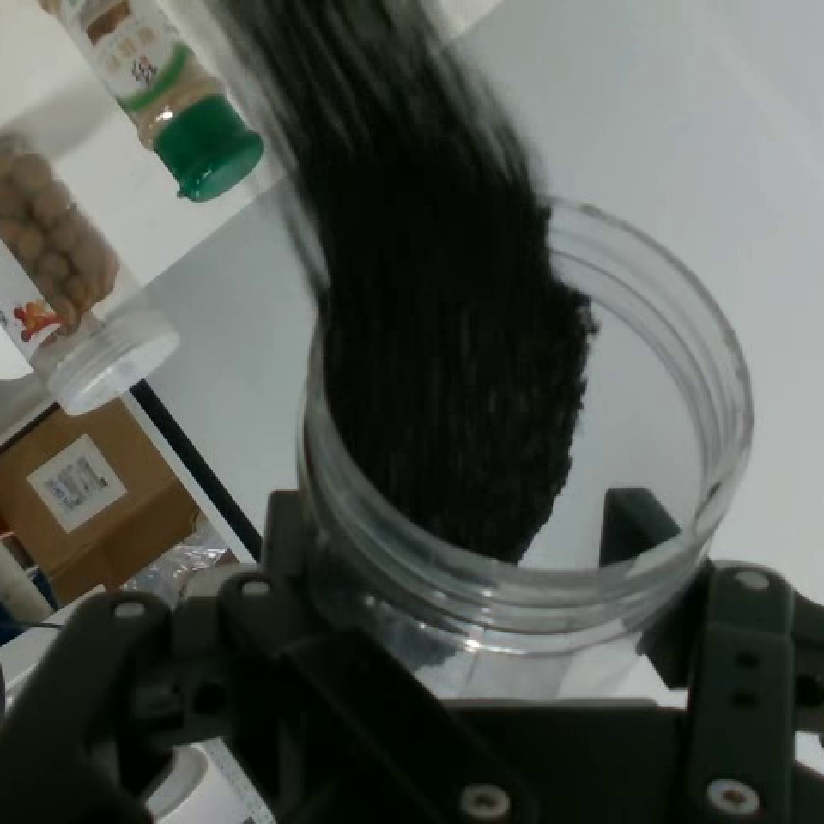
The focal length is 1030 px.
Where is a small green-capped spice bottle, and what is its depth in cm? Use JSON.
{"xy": [162, 84], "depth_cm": 37.6}
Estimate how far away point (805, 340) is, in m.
0.92
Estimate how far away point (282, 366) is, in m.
1.06
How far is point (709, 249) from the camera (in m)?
0.92
